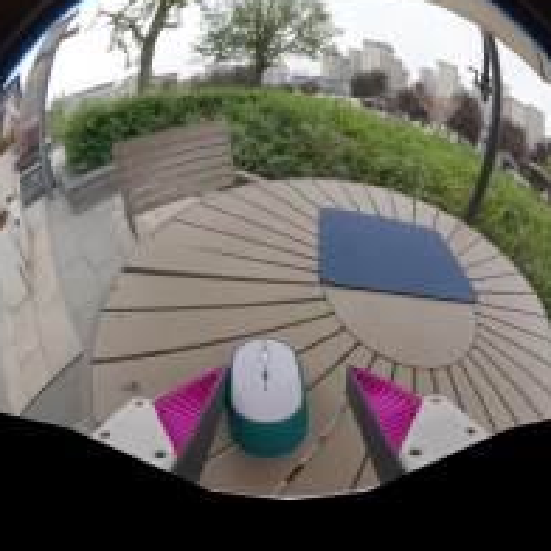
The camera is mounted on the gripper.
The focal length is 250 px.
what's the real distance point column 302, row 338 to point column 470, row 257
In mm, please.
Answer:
about 394 millimetres
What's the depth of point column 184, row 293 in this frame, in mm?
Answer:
about 267 millimetres
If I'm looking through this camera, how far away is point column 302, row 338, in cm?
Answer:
about 23.1 centimetres
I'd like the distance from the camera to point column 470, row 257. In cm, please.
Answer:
about 36.8 centimetres
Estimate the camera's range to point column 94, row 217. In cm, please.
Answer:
about 189.6 centimetres
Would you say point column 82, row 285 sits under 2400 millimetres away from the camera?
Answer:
yes
